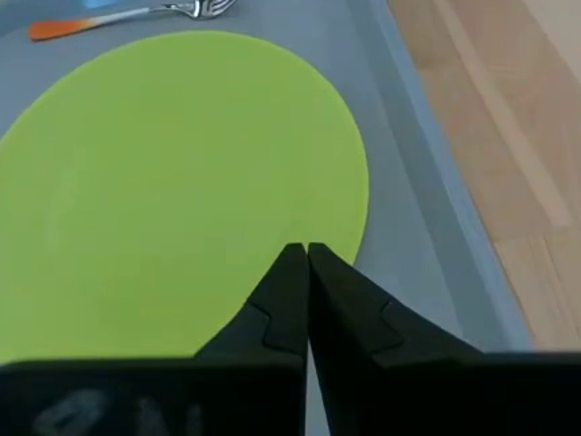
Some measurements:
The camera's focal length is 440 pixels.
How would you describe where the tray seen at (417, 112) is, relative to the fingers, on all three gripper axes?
You'd move 0.079 m right, 0.010 m up and 0.166 m forward.
